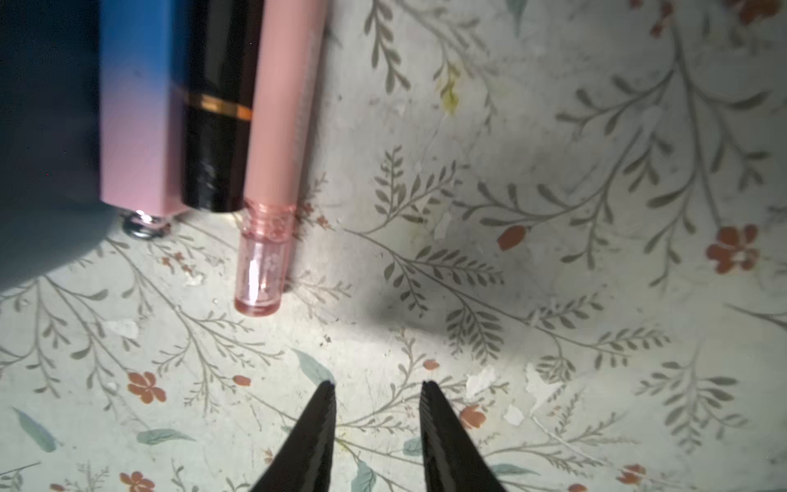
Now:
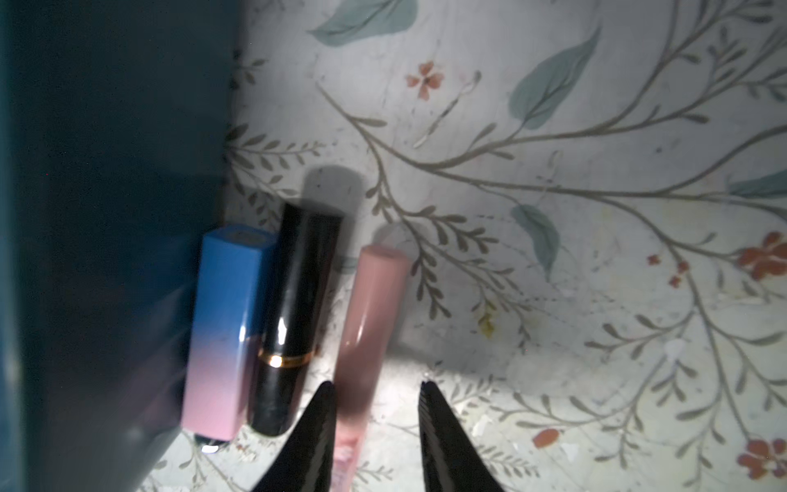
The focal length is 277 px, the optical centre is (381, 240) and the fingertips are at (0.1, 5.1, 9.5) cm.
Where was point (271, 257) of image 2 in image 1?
out of view
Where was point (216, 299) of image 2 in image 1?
[125, 18]
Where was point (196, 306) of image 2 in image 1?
[101, 31]
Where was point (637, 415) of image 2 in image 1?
[608, 203]
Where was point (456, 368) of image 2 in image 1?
[416, 154]
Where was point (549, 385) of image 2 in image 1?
[516, 170]
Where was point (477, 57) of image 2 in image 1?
out of view
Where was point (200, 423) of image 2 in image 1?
[122, 192]
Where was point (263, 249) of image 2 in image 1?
out of view
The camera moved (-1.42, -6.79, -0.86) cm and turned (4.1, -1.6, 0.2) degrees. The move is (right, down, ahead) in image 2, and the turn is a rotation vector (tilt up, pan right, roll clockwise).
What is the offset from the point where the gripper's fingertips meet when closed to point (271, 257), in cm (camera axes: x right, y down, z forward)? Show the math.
In image 1: out of view, so can't triangulate
Estimated depth ~ 9.0 cm
Right of the camera = (x - centre x) * depth / focal length = (271 - 381) * 9.0 / 277 = -3.6 cm
Down from the camera = (y - centre y) * depth / focal length = (257 - 240) * 9.0 / 277 = 0.6 cm
Offset = (right, down, depth) - fingertips = (-3.6, 0.6, 9.0) - (0.1, 5.1, 9.5) = (-3.7, -4.5, -0.5) cm
Between the fingers? no
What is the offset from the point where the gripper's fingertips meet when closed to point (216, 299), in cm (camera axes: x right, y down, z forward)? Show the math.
In image 1: (125, 18)
Lens distortion: small
Corrected for the turn = (125, 18) rotated by (-4.1, 1.6, -0.2) degrees = (151, 54)
Disparity in y = 54 - 299 = -245 px
Pixels from centre = 54 - 240 = -186 px
Depth = (focal length * move down - pixels from centre * move ahead) / disparity = (277 * (-6.79) - (-186) * (-0.86)) / (-245) = (-1880.83 - 159.96) / (-245) = -2040.79 / (-245) = 8.3 cm
Right of the camera ~ -5.0 cm
Down from the camera ~ 1.6 cm
Offset = (right, down, depth) - fingertips = (-5.0, 1.6, 8.3) - (0.1, 5.1, 9.5) = (-5.1, -3.5, -1.2) cm
Between the fingers? no
